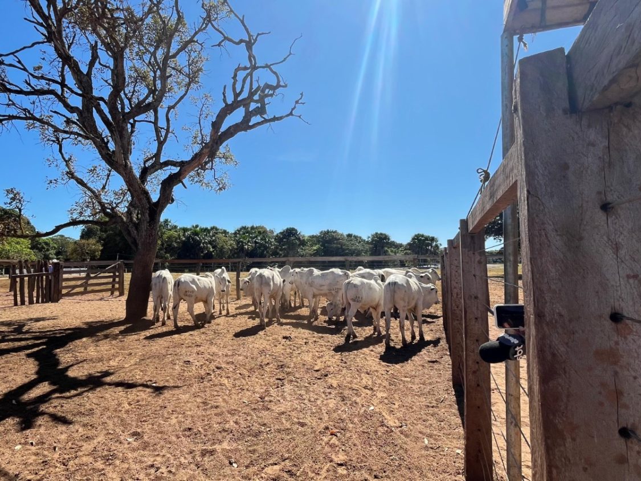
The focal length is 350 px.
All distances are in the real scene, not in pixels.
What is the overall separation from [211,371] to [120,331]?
446 cm

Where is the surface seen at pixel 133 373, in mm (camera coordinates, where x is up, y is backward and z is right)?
(-2330, -5871, -3308)

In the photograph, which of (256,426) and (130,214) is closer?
(256,426)

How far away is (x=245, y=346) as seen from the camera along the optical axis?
7698 mm

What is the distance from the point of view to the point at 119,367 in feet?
20.1

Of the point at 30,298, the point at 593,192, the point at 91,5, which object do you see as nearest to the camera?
the point at 593,192

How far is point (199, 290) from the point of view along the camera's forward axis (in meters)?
9.95

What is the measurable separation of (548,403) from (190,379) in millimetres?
5720

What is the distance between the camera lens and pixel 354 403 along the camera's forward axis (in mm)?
5000

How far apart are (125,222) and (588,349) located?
11.2 m

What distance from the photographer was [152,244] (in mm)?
10105

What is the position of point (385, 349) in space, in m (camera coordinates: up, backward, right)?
(-2.44, -7.97, 1.40)

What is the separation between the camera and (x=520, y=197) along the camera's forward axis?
124 centimetres

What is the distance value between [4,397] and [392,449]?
17.7 feet

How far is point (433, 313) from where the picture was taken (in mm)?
13376

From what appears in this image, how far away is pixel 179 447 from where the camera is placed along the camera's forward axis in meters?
3.71

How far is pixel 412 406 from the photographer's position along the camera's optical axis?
199 inches

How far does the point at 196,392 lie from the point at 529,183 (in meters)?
5.35

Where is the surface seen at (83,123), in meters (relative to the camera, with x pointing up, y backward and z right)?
(3.22, -9.17, -6.60)

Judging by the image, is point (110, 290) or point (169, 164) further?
point (110, 290)

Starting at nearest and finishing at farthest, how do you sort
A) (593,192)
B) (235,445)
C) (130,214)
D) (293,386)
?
(593,192)
(235,445)
(293,386)
(130,214)

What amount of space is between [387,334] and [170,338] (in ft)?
16.9
